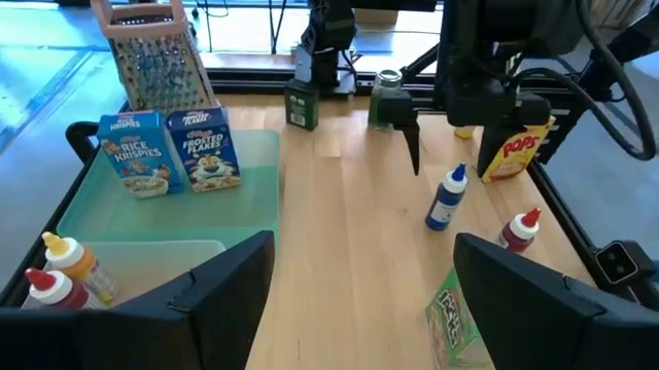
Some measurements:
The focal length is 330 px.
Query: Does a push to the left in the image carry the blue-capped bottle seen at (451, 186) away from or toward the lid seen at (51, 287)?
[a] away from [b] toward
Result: [b]
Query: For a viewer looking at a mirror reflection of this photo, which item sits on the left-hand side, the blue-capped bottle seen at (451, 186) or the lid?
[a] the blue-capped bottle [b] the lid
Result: [a]
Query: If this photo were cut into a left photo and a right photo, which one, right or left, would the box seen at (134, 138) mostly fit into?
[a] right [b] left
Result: [b]
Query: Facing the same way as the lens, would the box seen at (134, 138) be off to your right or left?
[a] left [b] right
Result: [a]
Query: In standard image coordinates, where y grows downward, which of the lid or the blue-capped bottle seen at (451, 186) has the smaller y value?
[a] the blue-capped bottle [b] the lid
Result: [a]
